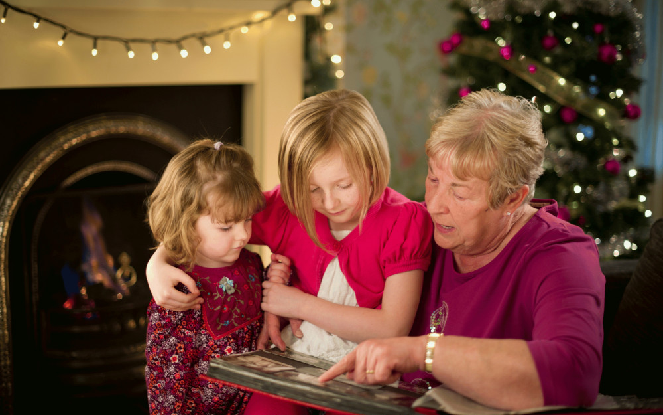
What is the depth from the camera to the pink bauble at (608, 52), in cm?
282.6
